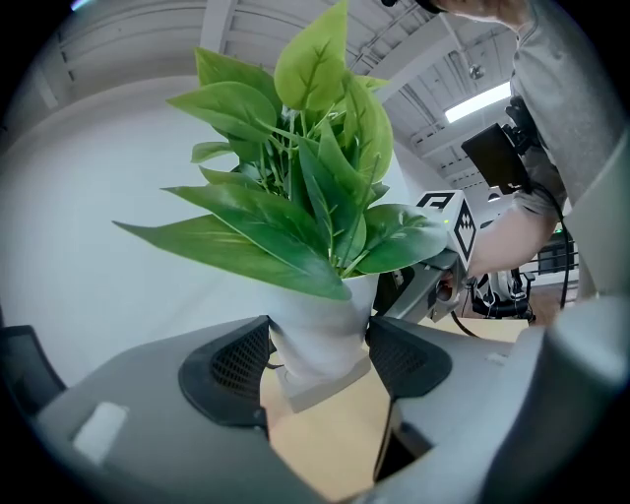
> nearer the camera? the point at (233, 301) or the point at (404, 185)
It's the point at (233, 301).
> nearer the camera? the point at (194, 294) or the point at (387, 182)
It's the point at (194, 294).
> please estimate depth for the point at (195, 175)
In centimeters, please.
It's about 61 cm away.
